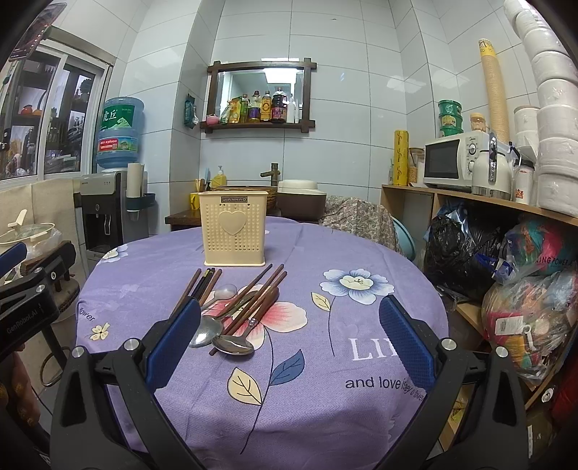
From where this photo was taken, how far away is the purple table located at (325, 416)? In metres, please. A rough figure will do. Answer: 0.14 m
Which is nearest the camera out of the chopsticks located at (258, 296) and the cream holder located at (235, 228)? Answer: The chopsticks
Depth estimate for the spot at (326, 109), please. In metres, please. A rough figure will do. Answer: 1.33 m
Report the depth value at the spot at (219, 322). In metres, please. A rough figure will do. Answer: 0.27 m
Estimate the distance between the camera and the spot at (130, 246). In metres, please. A rough figure will do. Answer: 0.51 m
Camera-to-spot at (436, 260) range? In metres, please. A rough figure will do. Answer: 0.72 m
